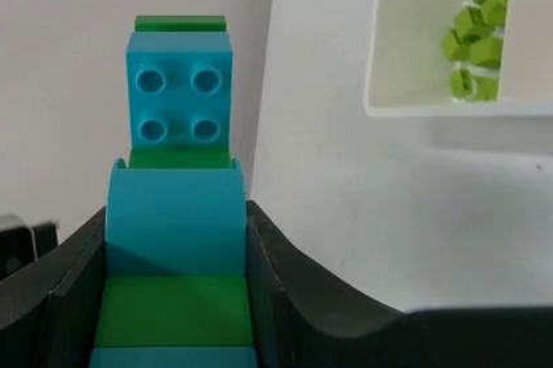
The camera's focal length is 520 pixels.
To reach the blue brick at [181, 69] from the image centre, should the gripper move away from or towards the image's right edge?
away from

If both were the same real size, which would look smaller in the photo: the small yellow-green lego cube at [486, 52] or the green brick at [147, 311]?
the small yellow-green lego cube

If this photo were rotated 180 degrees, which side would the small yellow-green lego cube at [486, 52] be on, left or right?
left

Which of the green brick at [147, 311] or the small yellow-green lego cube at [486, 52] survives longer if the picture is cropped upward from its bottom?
the small yellow-green lego cube

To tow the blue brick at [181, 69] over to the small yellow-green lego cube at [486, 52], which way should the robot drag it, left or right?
right

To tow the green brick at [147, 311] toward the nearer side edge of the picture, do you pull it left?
yes

